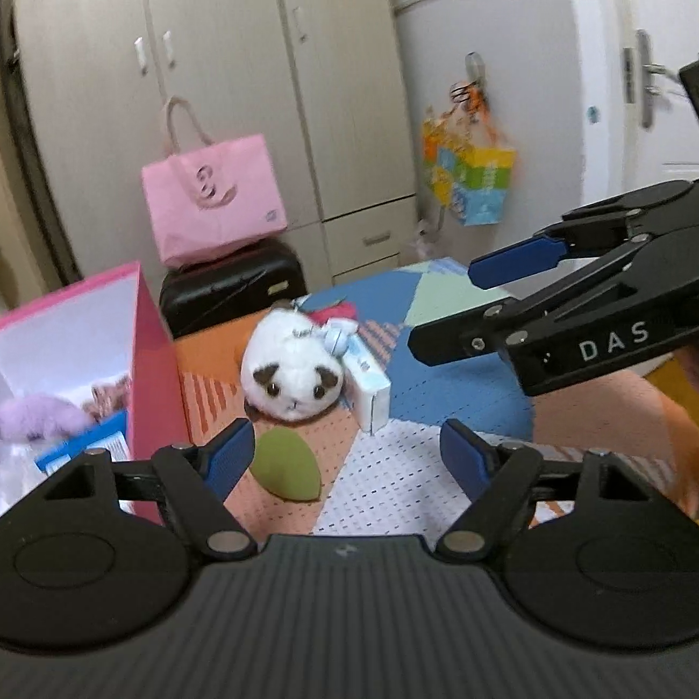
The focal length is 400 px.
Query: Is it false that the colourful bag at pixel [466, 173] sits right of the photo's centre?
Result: no
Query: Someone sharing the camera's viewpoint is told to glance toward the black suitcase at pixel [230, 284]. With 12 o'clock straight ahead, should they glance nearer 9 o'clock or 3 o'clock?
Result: 9 o'clock
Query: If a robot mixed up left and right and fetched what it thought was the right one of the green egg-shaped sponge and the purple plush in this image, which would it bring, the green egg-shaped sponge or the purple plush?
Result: the purple plush
